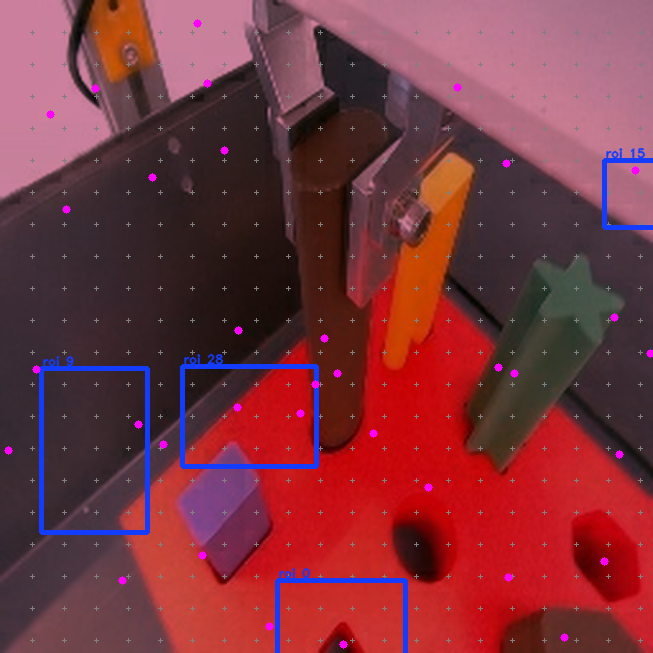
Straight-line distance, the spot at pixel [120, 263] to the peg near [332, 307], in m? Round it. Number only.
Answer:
0.15
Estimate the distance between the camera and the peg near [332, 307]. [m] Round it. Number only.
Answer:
0.15
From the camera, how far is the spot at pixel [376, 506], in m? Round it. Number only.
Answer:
0.22
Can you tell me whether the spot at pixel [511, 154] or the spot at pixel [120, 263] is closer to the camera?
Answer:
spot at pixel [120, 263]
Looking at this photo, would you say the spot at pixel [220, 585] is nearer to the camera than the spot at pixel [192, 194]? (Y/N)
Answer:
Y.
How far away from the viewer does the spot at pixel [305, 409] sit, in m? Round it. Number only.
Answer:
0.25
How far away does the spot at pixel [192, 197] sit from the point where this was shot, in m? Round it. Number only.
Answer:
0.25
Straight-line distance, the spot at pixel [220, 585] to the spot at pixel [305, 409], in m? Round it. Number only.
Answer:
0.09
